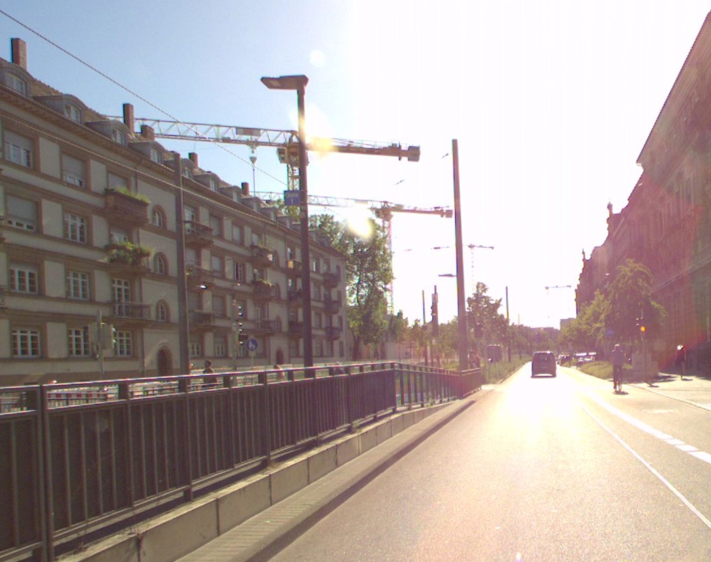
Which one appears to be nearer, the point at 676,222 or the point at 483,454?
the point at 483,454

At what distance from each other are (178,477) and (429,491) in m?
2.80

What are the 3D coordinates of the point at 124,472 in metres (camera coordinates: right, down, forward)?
(-1.44, 1.26, 4.63)

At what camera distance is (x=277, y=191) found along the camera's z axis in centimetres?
881

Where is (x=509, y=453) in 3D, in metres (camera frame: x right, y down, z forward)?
(2.30, 2.54, 9.11)

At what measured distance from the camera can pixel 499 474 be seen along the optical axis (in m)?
7.59

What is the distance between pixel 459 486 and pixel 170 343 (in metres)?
43.5

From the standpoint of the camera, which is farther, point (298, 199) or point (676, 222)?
point (676, 222)

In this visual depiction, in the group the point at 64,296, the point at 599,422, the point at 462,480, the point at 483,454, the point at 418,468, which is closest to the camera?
the point at 462,480

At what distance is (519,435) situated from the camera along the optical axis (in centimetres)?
1105

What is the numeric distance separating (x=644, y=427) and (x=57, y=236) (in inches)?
1393

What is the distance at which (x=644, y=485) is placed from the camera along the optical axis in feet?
20.7

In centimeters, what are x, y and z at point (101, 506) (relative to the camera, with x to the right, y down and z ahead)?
(-149, 139, 436)

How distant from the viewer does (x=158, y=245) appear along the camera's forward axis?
48.4 metres

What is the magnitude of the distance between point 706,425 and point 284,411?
27.8 feet

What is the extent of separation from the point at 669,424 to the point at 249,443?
902 centimetres

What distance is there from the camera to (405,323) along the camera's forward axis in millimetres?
61896

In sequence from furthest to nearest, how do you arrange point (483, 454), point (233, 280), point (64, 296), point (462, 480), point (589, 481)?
point (233, 280) > point (64, 296) > point (483, 454) > point (462, 480) > point (589, 481)

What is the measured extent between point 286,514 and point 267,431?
1022 millimetres

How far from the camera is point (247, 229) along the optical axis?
61187 millimetres

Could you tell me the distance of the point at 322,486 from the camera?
7.02 meters

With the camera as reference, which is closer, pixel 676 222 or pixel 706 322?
pixel 706 322

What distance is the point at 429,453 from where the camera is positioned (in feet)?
31.7
